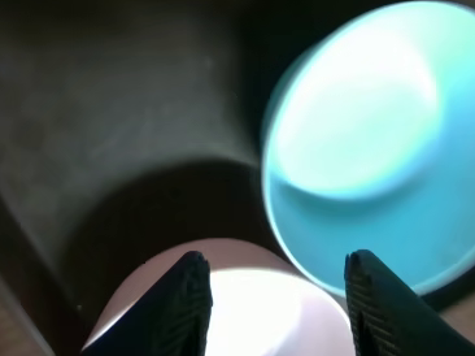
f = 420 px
* **fingertips to the black tray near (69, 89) along approach axis:** 8.2 centimetres
* **fingertip-to-black tray lateral offset:** 7.9 centimetres left
* **Up or down in image to aim the jaws at the black tray:** Up
